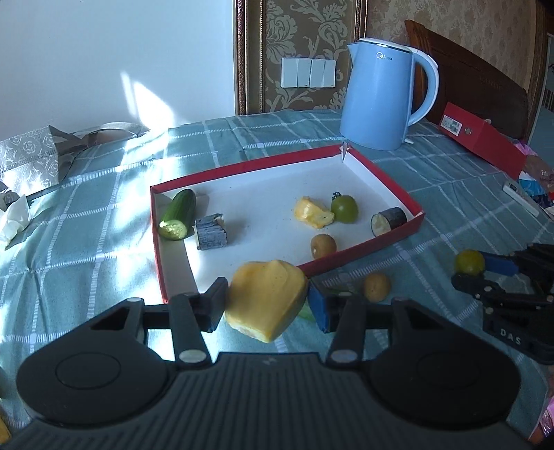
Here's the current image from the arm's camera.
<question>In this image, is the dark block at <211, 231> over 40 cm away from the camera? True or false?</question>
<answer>False</answer>
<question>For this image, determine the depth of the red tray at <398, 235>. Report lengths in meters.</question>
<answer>0.282 m</answer>
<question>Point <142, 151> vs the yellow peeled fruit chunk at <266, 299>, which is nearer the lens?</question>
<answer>The yellow peeled fruit chunk at <266, 299></answer>
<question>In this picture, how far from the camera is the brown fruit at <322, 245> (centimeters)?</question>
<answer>26.0 cm</answer>
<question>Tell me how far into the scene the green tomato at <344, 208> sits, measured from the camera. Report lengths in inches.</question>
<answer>11.9 in</answer>
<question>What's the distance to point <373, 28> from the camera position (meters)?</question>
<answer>0.647 m</answer>
